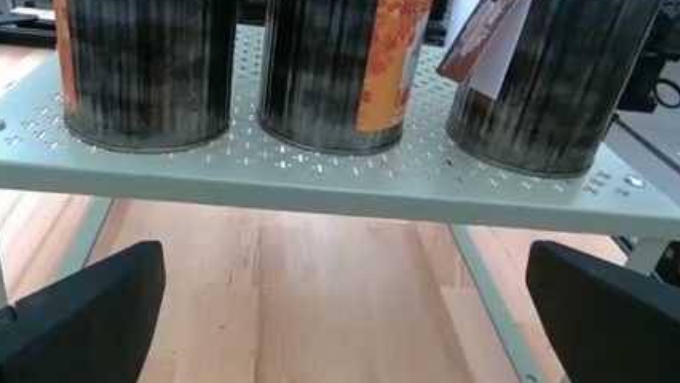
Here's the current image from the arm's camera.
Question: How far off is point <283, 379> from whoever took this picture?
Answer: The photo places point <283, 379> at a depth of 32.5 cm.

Question: Range to point <387, 43>?
Answer: The scene depth at point <387, 43> is 21.8 cm.

Question: Depth-wise, point <230, 120> or point <436, 289>: which comes first?
Answer: Of point <230, 120> and point <436, 289>, nearest the camera position is point <230, 120>.

Question: camera to point <11, 177> distance pls
Answer: Point <11, 177> lies at roughly 19.8 cm from the camera.

